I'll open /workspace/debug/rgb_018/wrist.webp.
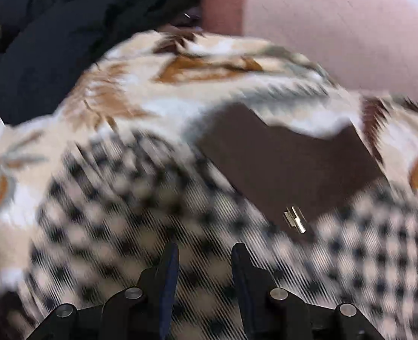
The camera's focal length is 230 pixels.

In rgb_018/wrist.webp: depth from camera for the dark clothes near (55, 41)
around 25.9 cm
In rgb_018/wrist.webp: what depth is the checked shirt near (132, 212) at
around 18.9 cm
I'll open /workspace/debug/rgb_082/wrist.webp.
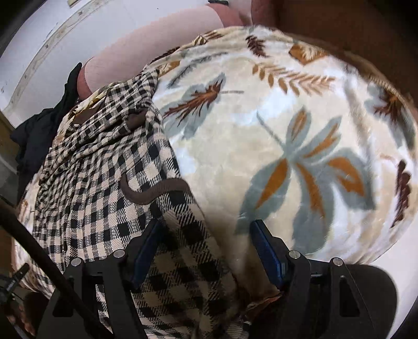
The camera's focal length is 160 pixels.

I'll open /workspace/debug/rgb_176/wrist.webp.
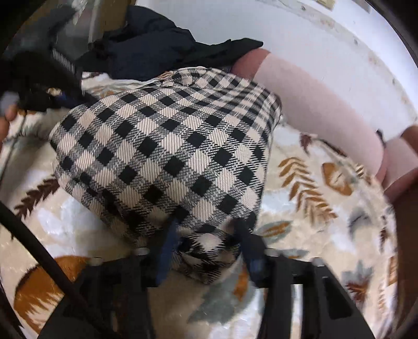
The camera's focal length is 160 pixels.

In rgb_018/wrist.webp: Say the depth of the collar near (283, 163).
around 21.1 cm
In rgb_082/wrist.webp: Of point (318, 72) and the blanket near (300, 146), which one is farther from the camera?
point (318, 72)
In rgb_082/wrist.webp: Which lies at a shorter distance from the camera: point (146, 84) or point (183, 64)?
point (146, 84)
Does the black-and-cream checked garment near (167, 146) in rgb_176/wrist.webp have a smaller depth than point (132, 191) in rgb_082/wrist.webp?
yes
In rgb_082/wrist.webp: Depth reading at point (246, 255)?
around 10.6 cm
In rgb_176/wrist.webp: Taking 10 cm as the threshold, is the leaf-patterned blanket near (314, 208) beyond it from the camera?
yes
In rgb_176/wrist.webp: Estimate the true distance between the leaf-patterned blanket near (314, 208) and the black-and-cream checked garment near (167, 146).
around 24.0 cm
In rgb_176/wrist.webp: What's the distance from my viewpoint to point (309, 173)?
around 28.1 cm
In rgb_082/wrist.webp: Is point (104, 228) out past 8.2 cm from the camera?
yes
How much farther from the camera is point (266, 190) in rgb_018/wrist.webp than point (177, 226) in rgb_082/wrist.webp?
8.8 cm
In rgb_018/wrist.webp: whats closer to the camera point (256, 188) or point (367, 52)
point (256, 188)
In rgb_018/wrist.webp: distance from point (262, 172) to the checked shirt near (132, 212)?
around 11.9 cm
